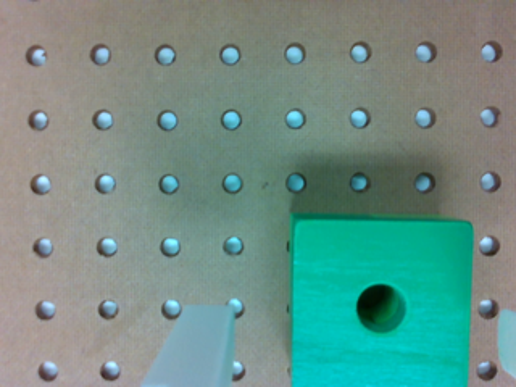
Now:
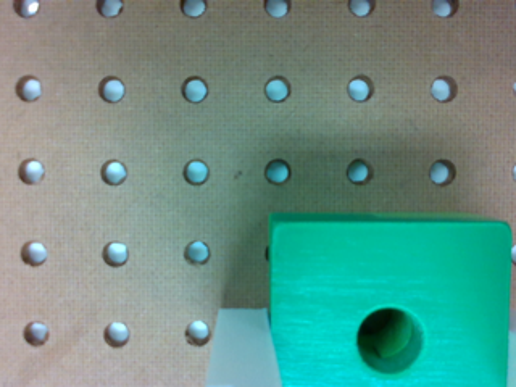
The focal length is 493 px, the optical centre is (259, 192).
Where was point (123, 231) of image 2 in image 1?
[176, 229]
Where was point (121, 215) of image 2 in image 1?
[174, 217]
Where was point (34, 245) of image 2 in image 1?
[107, 241]
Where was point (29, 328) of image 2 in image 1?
[103, 305]
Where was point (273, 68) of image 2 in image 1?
[292, 103]
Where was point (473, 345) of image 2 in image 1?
[444, 313]
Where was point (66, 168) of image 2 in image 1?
[132, 181]
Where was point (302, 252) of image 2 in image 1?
[316, 244]
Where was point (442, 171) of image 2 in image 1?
[425, 182]
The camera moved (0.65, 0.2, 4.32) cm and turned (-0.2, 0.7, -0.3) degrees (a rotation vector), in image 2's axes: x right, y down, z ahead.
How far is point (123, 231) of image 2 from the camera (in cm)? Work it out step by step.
Match in image 1: (176, 229)
Lens distortion: small
Corrected for the turn = (176, 229) rotated by (0.2, -0.7, 0.3) degrees = (170, 227)
Parallax in x = 170 - 123 = 47 px
Pixels from centre = 170 - 259 = -89 px
Depth = (focal length * move right - pixels from centre * move ahead) / parallax = (493 * 0.65 - (-89) * 4.32) / 47 = (320.45 - (-384.48)) / 47 = 704.93 / 47 = 15.0 cm
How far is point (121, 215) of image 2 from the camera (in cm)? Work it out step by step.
Match in image 1: (174, 217)
Lens distortion: small
Corrected for the turn = (174, 217) rotated by (0.2, -0.7, 0.3) degrees = (168, 215)
Parallax in x = 168 - 121 = 47 px
Pixels from centre = 168 - 259 = -91 px
Depth = (focal length * move right - pixels from centre * move ahead) / parallax = (493 * 0.65 - (-91) * 4.32) / 47 = (320.45 - (-393.12)) / 47 = 713.57 / 47 = 15.2 cm
